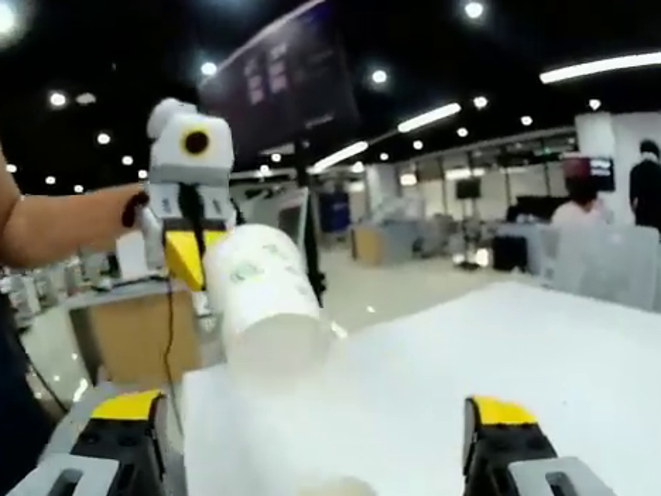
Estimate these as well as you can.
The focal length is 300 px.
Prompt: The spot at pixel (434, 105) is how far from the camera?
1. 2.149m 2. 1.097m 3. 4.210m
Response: 3. 4.210m

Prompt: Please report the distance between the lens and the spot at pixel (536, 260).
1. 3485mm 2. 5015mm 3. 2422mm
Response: 1. 3485mm

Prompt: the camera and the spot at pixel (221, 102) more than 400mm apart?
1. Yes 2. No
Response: 1. Yes

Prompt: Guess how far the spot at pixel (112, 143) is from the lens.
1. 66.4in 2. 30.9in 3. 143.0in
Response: 3. 143.0in

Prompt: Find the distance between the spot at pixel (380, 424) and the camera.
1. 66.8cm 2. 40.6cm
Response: 2. 40.6cm

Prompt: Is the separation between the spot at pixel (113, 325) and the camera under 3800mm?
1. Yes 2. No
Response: 1. Yes

